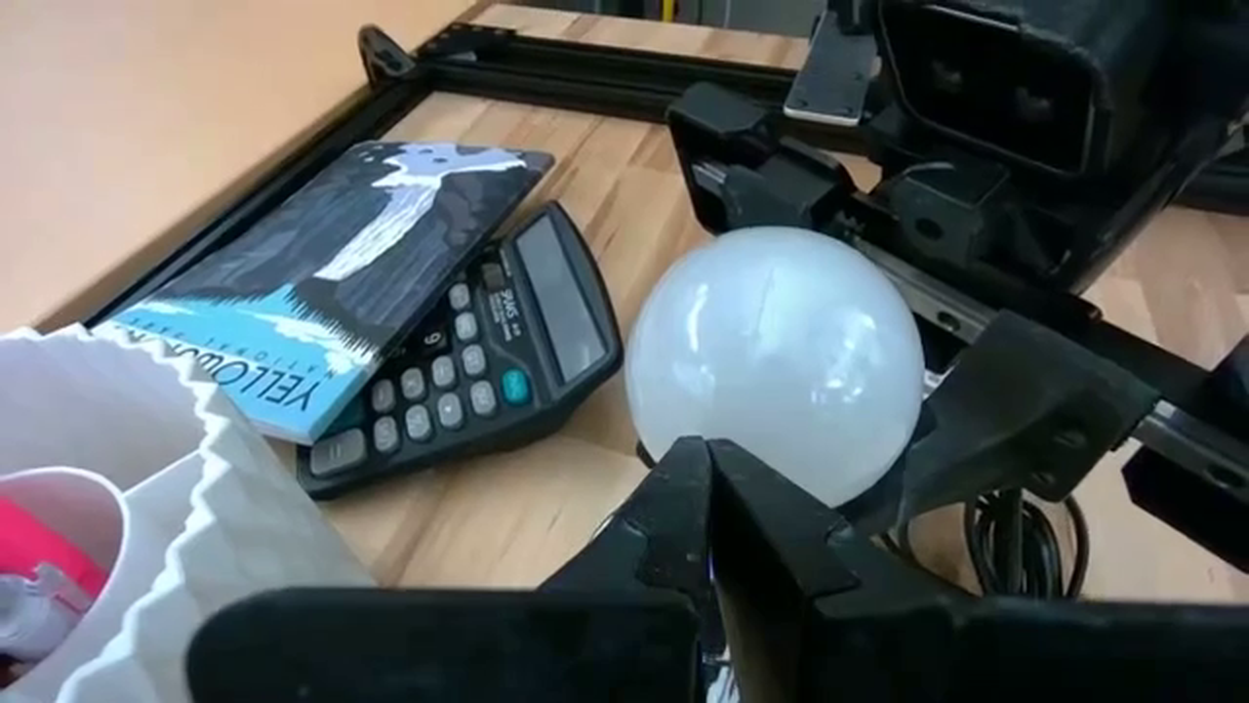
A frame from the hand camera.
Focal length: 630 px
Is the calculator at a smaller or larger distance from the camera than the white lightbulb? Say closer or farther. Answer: Farther.
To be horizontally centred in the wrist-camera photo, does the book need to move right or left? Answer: Right.
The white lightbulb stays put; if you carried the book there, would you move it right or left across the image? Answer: Right.
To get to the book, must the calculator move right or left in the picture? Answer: Left.
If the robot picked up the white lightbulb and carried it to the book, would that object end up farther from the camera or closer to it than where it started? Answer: Farther.
